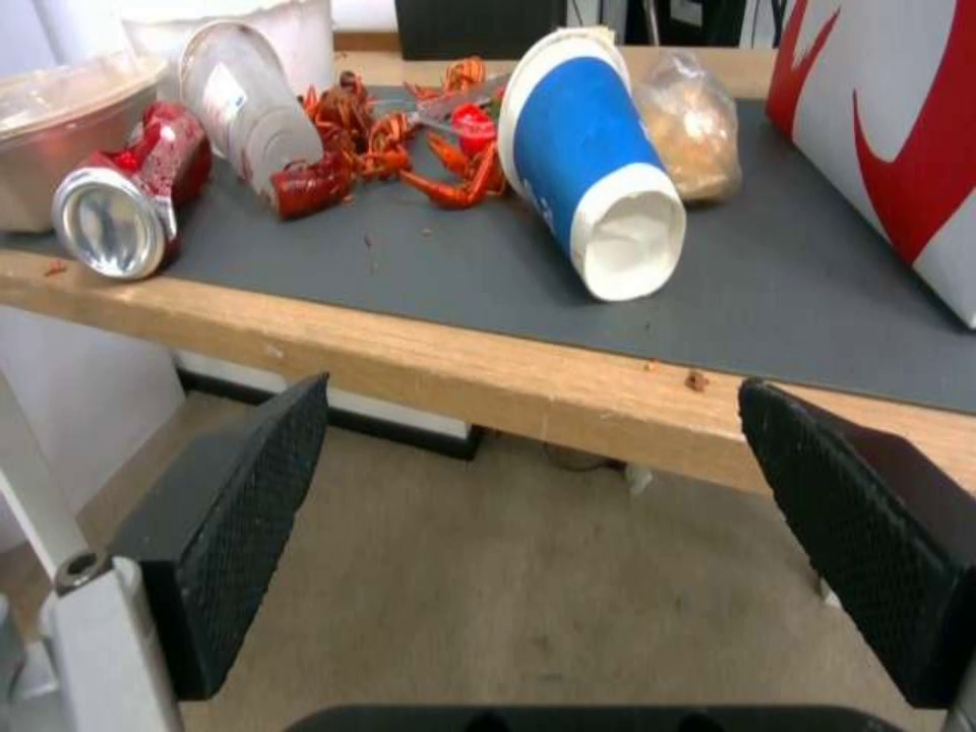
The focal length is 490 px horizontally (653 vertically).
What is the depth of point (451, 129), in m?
0.409
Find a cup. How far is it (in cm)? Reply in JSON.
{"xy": [577, 156], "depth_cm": 25.7}
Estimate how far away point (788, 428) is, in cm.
10.0
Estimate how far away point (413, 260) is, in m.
0.314
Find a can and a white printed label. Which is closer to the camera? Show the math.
Can: at (113, 206), depth ≈ 29.1 cm
White printed label: at (225, 98), depth ≈ 36.7 cm
Depths: 29.1 < 36.7
Closer: can
